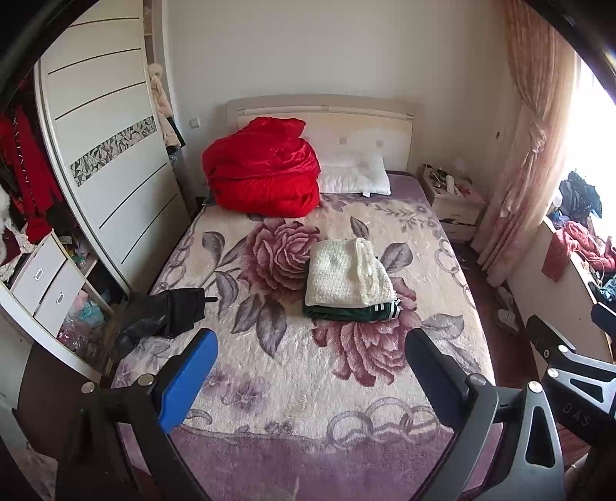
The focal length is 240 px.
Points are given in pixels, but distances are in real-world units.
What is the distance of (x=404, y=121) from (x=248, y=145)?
1.089 meters

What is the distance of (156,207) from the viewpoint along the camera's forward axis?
56.69 inches

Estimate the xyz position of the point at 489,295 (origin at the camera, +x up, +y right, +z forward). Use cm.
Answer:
(-24.1, 129.5, 135.5)

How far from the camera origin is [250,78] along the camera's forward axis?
127.7cm

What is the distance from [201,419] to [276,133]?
1.330m

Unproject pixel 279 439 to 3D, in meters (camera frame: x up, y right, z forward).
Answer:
(-0.495, -0.085, 0.527)

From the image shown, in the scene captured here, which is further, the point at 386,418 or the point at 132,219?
the point at 132,219

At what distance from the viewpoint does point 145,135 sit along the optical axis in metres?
1.178

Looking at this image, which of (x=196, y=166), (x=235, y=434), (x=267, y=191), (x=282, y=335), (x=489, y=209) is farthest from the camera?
(x=196, y=166)

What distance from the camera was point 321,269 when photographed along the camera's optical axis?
0.873m

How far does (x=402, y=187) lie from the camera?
1.430 meters

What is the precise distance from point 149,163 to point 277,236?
1142 millimetres

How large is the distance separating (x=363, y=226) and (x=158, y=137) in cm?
156.7

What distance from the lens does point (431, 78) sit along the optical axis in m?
1.131

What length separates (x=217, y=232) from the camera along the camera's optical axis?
1.157 metres

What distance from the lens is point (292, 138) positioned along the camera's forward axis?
115.6cm

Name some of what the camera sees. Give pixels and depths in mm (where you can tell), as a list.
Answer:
- nightstand [454, 200]: 1435 mm
- white pillow [354, 174]: 1399 mm
- red quilt [262, 170]: 1067 mm
- open wardrobe [96, 154]
- bed [293, 378]: 664 mm
- crumpled black garment [162, 316]: 742 mm

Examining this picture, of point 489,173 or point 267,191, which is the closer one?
point 267,191
